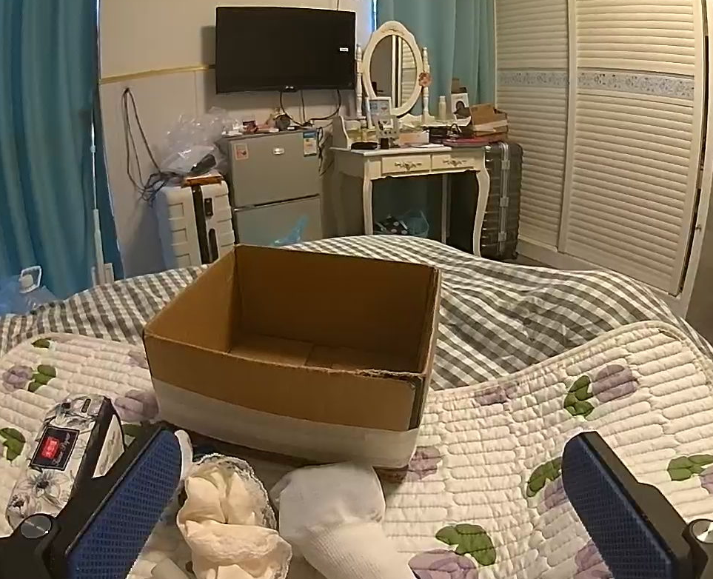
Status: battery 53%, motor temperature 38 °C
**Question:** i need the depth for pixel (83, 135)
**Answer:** 5.8 feet

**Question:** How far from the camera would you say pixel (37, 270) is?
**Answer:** 4.7 feet

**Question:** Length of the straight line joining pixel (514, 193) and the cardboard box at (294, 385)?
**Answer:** 8.0 feet

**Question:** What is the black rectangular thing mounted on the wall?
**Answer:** A television

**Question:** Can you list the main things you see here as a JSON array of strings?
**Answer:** ["open cardboard box", "floral quilt", "checkered bedding", "white knit fabric item", "cream lacy fabric item", "floral-patterned container", "television", "small refrigerator", "dressing table", "oval mirror", "white suitcase", "dark suitcase", "curtains", "louvered closet doors", "two blue gripper fingers"]

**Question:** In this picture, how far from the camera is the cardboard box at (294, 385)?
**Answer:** 1.0 feet

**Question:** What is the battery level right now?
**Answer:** 53%

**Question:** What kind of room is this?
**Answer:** A bedroom

